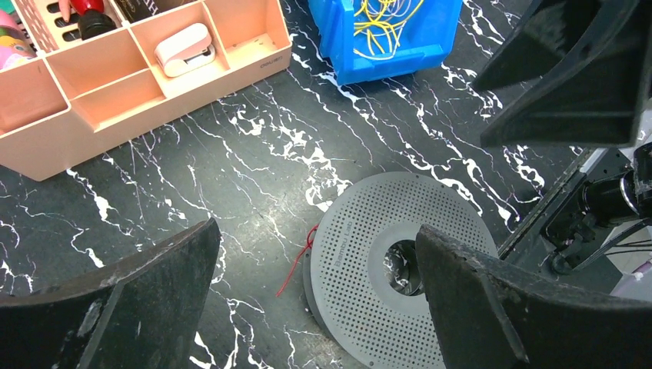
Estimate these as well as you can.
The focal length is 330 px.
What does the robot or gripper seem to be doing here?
Reaching for a grey spool
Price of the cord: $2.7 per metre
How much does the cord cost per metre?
$2.7 per metre
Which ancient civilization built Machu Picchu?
The Inca
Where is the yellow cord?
The yellow cord is in the blue bin.
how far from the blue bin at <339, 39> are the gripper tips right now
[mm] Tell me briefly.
305 mm.
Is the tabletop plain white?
No, it is dark with white marble-like veins.
